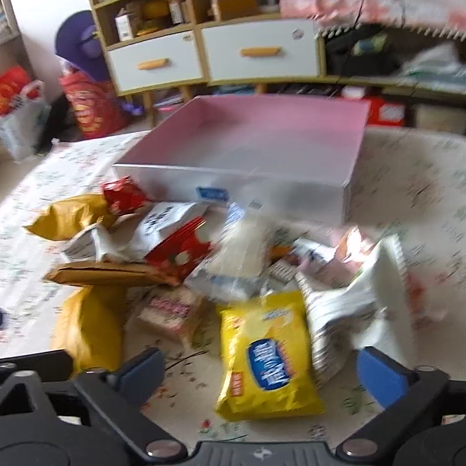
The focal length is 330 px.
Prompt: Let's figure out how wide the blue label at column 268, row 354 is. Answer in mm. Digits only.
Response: 21

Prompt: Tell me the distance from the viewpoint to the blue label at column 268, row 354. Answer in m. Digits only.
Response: 0.193

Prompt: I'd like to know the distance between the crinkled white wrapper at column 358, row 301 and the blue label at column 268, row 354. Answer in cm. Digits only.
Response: 6.2

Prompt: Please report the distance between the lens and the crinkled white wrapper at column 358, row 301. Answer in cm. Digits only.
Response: 17.3

